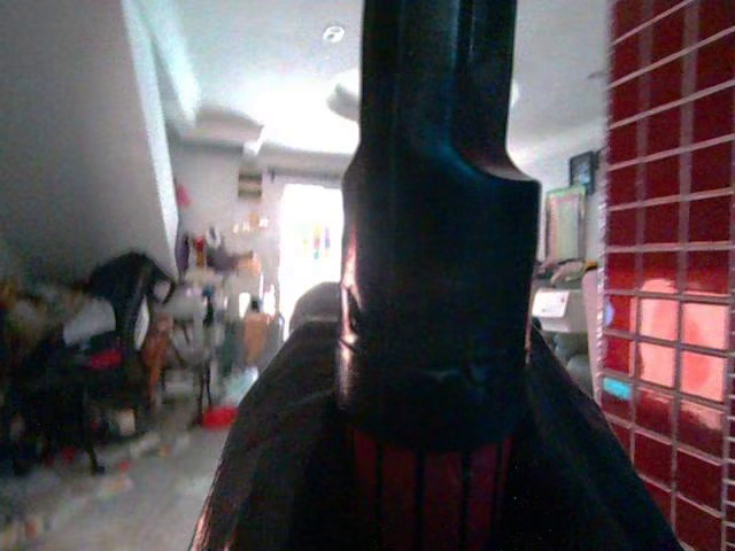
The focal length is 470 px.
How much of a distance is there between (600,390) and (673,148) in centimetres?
29.8

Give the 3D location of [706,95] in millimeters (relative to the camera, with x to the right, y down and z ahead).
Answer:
(335, -179, 460)

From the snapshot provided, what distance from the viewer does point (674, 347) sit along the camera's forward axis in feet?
1.613

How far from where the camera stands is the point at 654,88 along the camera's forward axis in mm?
519

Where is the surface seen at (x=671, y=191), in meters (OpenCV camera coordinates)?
(0.325, -0.092, 0.499)

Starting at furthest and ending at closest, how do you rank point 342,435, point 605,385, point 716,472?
1. point 605,385
2. point 716,472
3. point 342,435

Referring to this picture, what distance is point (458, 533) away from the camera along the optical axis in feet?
0.197

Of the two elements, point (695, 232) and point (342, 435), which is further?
point (695, 232)

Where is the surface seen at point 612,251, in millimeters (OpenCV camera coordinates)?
(304, -31, 579)

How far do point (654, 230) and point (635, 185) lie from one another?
0.198 feet

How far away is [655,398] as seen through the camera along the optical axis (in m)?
0.512

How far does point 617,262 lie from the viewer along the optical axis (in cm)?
57.2

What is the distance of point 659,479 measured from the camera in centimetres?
50.2

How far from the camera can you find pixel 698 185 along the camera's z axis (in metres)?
0.469

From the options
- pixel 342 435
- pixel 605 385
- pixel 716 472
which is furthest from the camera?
pixel 605 385

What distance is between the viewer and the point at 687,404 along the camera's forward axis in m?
0.476

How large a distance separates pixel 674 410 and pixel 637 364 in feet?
0.205

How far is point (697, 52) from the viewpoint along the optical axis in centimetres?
46.8

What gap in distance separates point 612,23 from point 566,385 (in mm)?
676

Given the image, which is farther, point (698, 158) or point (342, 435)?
point (698, 158)

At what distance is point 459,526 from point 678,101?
1.889 ft
